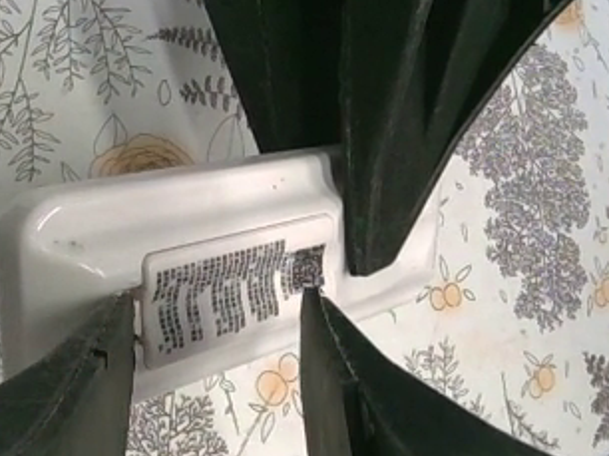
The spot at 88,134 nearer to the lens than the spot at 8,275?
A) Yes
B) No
B
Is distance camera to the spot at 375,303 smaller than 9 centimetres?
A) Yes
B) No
B
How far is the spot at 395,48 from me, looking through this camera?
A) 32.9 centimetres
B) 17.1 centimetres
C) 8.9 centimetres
B
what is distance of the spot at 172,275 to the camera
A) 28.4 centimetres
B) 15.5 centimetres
B
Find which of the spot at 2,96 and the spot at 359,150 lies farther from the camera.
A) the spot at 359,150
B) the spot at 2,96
B
